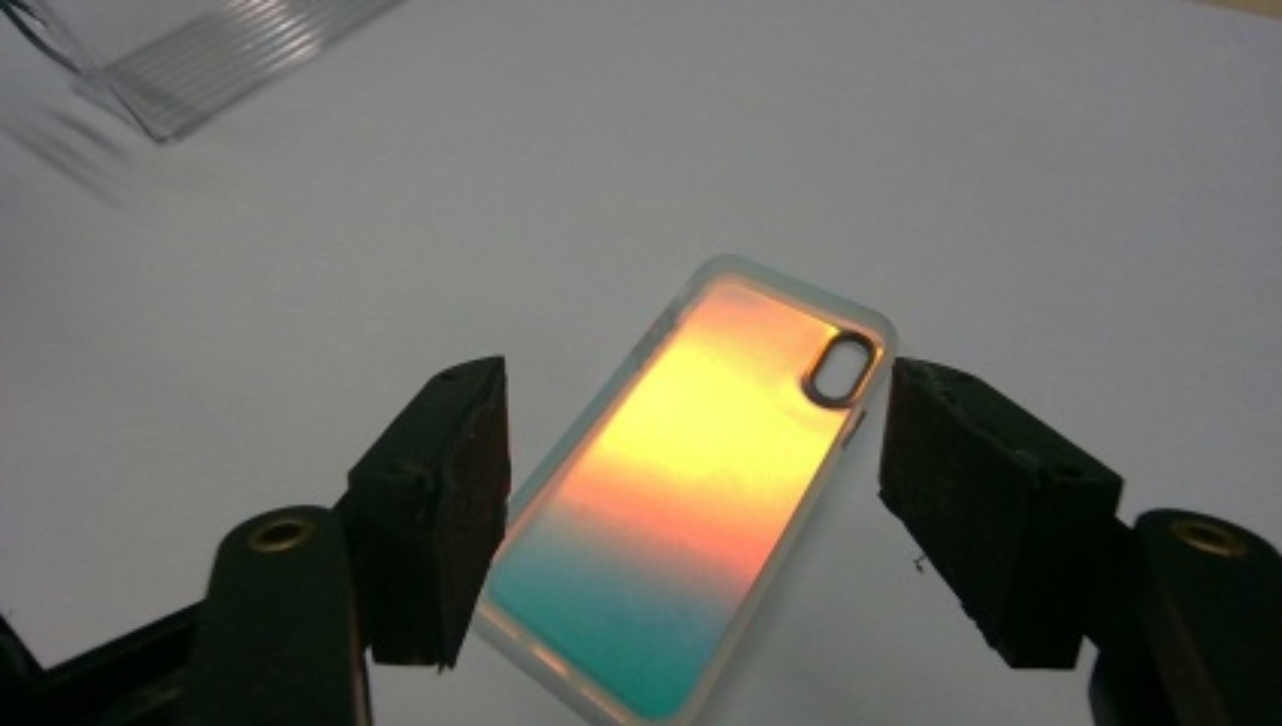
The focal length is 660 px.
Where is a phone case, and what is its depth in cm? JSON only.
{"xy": [660, 506], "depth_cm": 19.7}
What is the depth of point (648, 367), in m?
0.225
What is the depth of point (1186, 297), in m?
0.228
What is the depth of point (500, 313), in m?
0.243
